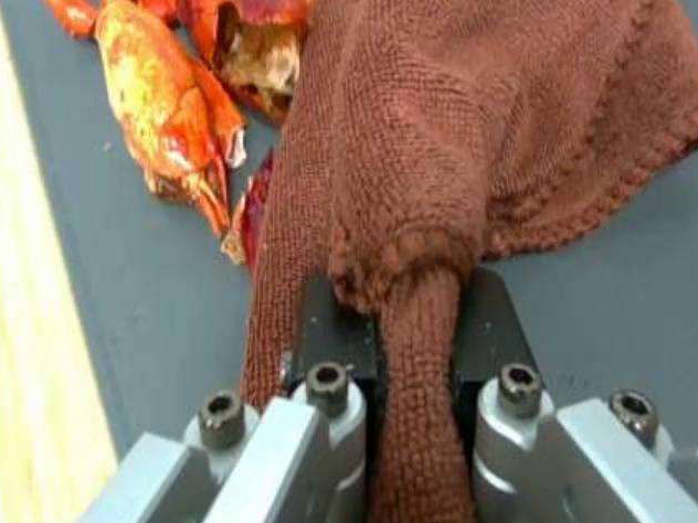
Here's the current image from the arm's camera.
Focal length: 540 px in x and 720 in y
What's the distance to the spot at pixel (141, 85) from the camera position? I need it in cm.
15 centimetres.
which is nearer, the spot at pixel (362, 129) or the spot at pixel (653, 507)
The spot at pixel (653, 507).
Say the depth of the spot at pixel (406, 4). I need it in cm.
13 centimetres.
Quick one: depth of the spot at pixel (382, 394)? I need it in cm.
10 centimetres.
The spot at pixel (348, 120) — depth? I need it in cm.
12 centimetres.
What distance separates the spot at pixel (520, 20) from the camera? I need it in cm.
13 centimetres.
Measure how far the spot at pixel (362, 129) and the spot at pixel (520, 20) are from each other. I need it in cm.
5 centimetres.
If you measured straight from the spot at pixel (141, 85) to the spot at pixel (653, 507) with a ruler, what would you get? I need it in cm.
14 centimetres.
